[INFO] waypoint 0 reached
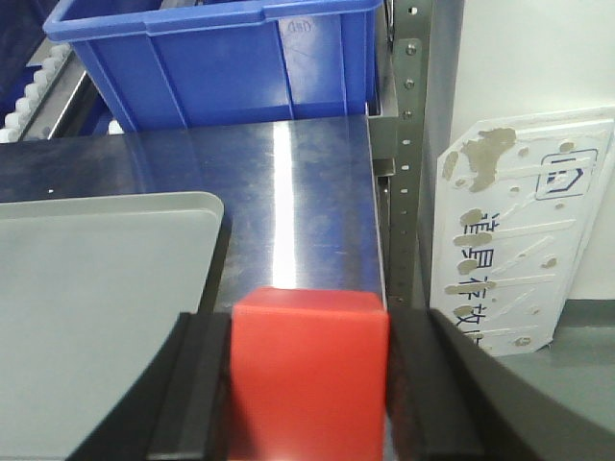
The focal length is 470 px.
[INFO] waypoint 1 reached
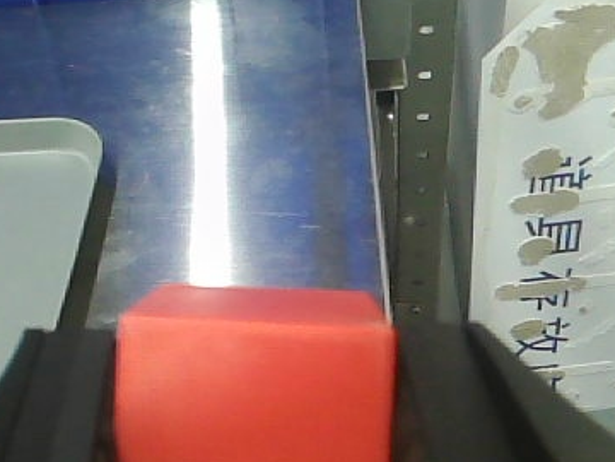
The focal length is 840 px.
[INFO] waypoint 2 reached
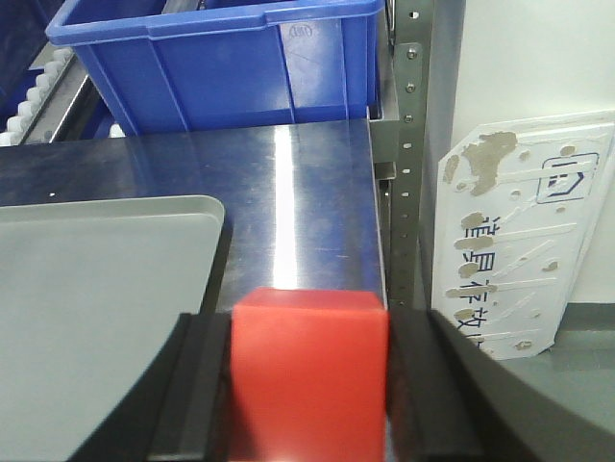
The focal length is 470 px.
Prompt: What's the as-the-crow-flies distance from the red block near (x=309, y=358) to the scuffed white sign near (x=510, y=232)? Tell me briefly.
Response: Roughly 0.934 meters.

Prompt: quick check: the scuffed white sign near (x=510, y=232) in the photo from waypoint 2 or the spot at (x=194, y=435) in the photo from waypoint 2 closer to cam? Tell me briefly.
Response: The spot at (x=194, y=435) in the photo from waypoint 2, by the look of it.

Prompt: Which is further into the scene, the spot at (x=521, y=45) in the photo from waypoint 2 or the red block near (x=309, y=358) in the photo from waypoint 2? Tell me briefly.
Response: The spot at (x=521, y=45) in the photo from waypoint 2, I'd say.

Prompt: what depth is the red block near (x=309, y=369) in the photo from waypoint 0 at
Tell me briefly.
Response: Depth: 0.100 meters.

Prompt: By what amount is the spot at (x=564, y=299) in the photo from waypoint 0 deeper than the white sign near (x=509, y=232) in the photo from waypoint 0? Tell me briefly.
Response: Depth difference is 0.148 meters.

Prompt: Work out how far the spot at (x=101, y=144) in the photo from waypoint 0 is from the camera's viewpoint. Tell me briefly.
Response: 0.588 meters.

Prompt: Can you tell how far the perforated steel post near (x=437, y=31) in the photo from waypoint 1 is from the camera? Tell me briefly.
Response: About 0.772 meters.

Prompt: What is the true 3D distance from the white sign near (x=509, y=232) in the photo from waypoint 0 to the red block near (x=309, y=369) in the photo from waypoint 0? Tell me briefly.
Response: The distance is about 0.944 meters.

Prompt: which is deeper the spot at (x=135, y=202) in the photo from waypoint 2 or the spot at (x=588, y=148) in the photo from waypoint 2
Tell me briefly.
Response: The spot at (x=588, y=148) in the photo from waypoint 2 is deeper.

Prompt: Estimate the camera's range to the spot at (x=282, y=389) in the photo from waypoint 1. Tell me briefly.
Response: I'd estimate 0.102 meters.

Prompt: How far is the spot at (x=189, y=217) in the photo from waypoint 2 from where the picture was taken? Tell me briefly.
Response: Around 0.466 meters.

